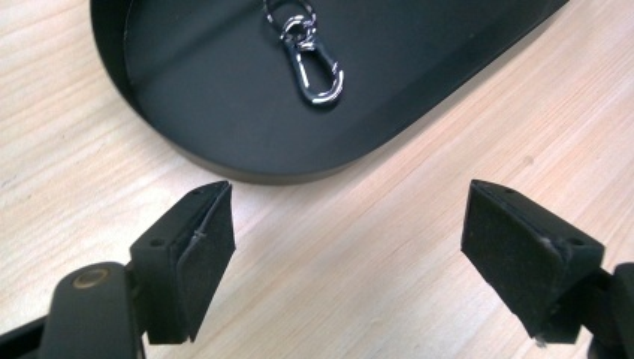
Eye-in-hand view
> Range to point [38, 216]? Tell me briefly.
The camera is 141 millimetres from point [38, 216].
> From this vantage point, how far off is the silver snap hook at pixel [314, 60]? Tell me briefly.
About 176 millimetres from the camera.
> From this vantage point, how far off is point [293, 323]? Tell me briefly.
151 millimetres or so.
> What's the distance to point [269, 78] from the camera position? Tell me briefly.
Its depth is about 170 millimetres.
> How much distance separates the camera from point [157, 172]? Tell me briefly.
Point [157, 172] sits about 152 millimetres away.
